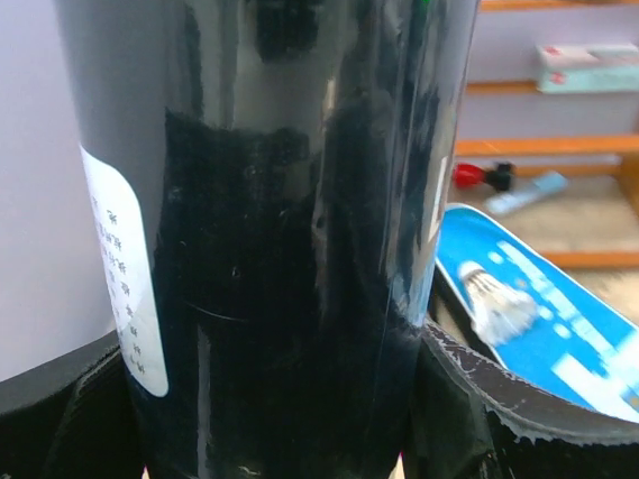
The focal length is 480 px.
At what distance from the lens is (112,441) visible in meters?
0.103

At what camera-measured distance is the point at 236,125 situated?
5.9 cm

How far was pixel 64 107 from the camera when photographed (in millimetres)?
529

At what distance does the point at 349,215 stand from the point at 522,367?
0.481 m

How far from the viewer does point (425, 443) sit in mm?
113

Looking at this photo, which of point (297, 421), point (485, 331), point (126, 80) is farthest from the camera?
point (485, 331)

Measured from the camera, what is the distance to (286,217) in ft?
0.214

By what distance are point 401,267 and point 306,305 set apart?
0.017 meters

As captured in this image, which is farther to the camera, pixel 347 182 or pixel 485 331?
pixel 485 331

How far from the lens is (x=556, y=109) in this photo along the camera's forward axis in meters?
0.616

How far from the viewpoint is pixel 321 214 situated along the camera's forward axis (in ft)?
0.217

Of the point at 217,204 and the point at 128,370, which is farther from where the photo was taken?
the point at 128,370

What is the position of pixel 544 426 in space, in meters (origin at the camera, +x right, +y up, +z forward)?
(0.031, -0.026, 0.067)

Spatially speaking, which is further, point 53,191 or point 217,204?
point 53,191

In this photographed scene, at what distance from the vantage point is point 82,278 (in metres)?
0.563

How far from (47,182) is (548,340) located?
0.546 m

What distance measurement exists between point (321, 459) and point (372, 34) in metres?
0.072

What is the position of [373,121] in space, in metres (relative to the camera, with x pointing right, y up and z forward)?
(0.007, 0.015, 0.063)

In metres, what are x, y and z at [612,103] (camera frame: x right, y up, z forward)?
(0.372, 0.173, 0.607)

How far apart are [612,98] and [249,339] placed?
0.678 m

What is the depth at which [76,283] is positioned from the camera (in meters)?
0.550

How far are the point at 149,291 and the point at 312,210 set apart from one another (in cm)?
2.9

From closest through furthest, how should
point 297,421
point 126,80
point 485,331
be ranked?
1. point 126,80
2. point 297,421
3. point 485,331
